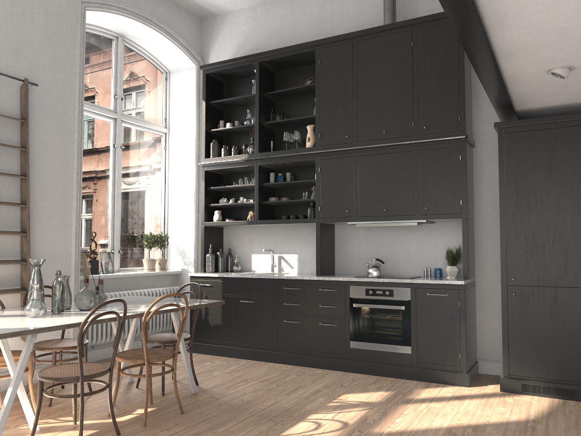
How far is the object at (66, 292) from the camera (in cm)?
381.1
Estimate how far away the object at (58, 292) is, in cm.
367.8
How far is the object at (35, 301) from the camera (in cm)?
338.0
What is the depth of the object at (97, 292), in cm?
397.1
